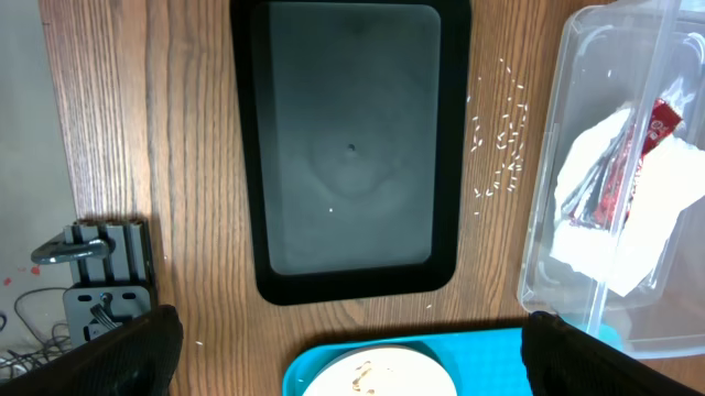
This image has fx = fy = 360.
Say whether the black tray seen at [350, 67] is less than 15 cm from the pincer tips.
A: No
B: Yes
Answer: A
